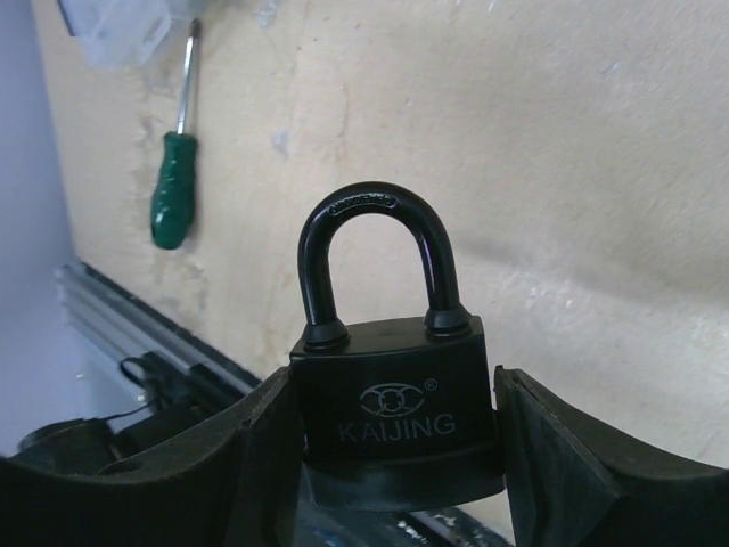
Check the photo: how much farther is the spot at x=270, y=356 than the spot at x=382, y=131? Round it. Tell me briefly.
Around 12 cm deeper.
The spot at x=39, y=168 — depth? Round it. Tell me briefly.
Close to 55 cm.
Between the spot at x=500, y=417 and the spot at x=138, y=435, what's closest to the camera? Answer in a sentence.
That would be the spot at x=500, y=417.
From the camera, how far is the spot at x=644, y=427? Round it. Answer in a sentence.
The spot at x=644, y=427 sits about 20 cm away.
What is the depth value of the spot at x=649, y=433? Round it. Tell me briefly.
About 19 cm.
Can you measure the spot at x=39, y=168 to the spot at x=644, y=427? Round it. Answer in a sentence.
That's roughly 61 cm.
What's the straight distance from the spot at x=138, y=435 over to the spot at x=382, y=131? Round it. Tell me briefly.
~30 cm
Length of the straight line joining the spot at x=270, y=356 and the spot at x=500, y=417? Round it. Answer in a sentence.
It's about 26 cm.
